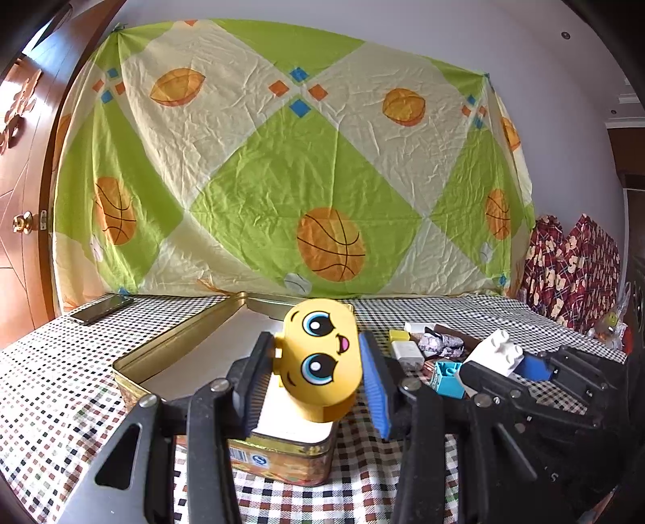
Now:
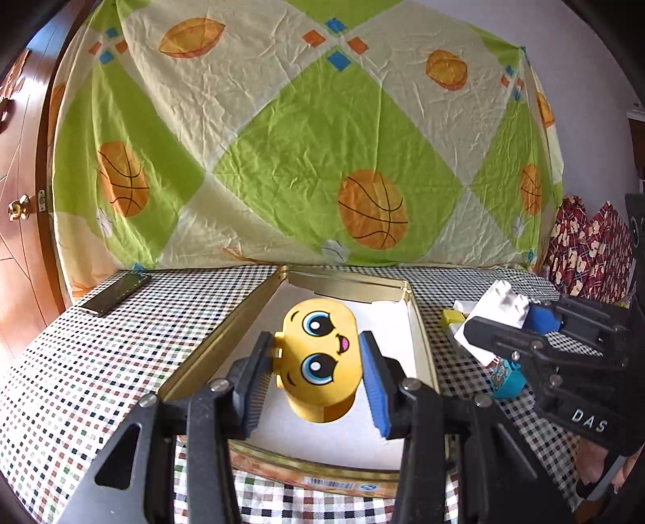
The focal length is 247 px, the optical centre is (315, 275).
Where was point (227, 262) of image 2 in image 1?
[201, 292]
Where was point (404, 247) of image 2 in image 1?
[364, 279]
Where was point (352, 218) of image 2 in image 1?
[310, 253]
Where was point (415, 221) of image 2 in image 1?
[373, 254]
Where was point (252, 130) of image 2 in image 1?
[223, 174]
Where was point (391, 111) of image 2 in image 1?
[346, 151]
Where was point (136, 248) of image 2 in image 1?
[122, 273]
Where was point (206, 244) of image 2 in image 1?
[183, 275]
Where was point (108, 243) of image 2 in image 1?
[99, 267]
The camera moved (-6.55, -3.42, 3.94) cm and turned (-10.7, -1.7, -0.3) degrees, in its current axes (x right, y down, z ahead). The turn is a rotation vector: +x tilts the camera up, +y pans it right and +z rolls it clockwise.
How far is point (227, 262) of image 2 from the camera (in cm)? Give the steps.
In image 1: (201, 292)
Lens distortion: too large to triangulate
Depth by eye ≈ 48.6 cm
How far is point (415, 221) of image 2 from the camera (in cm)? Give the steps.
In image 1: (373, 254)
Lens distortion: too large to triangulate
Depth by eye ≈ 48.6 cm
